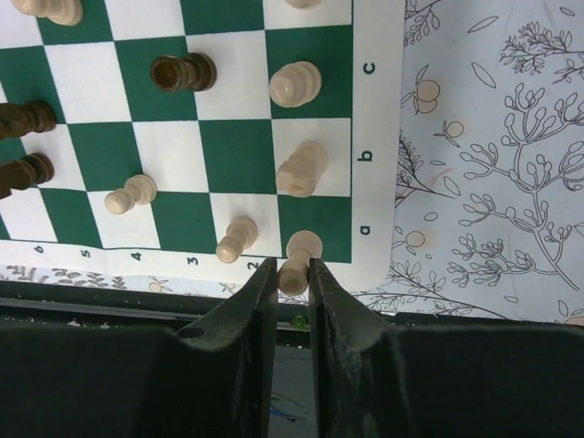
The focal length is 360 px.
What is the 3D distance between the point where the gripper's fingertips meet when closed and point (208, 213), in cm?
6.9

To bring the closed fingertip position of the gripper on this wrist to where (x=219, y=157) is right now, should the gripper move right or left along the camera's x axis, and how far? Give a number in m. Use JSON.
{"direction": "left", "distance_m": 0.037}

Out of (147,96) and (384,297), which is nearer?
(147,96)

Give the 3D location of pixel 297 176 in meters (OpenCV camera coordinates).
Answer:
(0.001, -0.018, 0.138)

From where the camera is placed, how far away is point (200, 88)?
15.9cm

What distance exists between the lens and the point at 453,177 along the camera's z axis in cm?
16.2

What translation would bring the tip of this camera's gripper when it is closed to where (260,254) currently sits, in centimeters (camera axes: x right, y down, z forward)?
(-1.8, -0.2, 4.9)

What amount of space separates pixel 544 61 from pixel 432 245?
0.088 m

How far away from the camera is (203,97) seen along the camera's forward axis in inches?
6.64

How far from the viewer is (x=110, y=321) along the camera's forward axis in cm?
25.1

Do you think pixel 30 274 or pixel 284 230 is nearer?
pixel 284 230

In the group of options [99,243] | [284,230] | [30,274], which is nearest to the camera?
[284,230]

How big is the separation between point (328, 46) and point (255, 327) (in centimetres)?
11.9

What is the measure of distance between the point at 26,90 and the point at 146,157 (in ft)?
0.237

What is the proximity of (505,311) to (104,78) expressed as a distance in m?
0.234

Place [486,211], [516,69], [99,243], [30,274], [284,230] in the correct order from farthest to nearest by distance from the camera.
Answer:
[30,274], [99,243], [284,230], [486,211], [516,69]

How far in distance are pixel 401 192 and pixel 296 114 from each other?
0.202ft

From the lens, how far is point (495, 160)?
155 millimetres

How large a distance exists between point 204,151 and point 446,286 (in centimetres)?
14.2

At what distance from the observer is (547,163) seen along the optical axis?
5.96 inches

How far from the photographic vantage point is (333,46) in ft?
0.488

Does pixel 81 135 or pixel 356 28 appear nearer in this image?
pixel 356 28

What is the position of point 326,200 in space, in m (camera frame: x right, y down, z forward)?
(0.015, -0.011, 0.177)

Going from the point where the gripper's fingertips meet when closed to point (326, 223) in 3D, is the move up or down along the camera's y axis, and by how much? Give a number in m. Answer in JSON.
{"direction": "up", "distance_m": 0.019}

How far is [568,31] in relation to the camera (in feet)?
0.433

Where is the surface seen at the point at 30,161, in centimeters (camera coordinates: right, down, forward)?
(-14.6, -3.4, 19.4)

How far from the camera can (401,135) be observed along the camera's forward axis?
0.522ft
